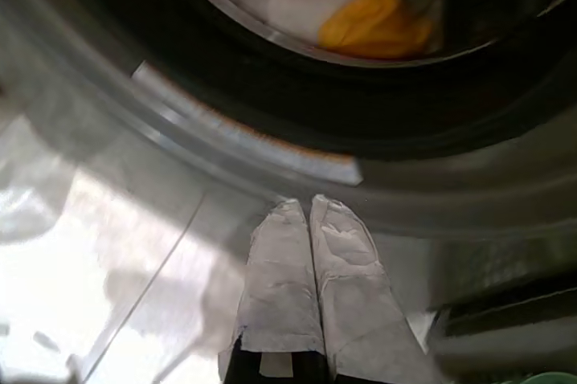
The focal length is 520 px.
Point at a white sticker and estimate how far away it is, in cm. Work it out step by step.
Position in the image: (325, 165)
Edges: (132, 79), (360, 183)
Span in pixels = sqrt((360 - 132)^2 + (183 - 79)^2) = 251 px
Actual span ≈ 25.5 cm
Distance = focal length * actual span / span in pixels = 520 * 25.5 / 251 = 52.8 cm
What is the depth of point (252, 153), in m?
0.54
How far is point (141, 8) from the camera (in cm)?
46.2
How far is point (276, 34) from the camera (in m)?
0.53
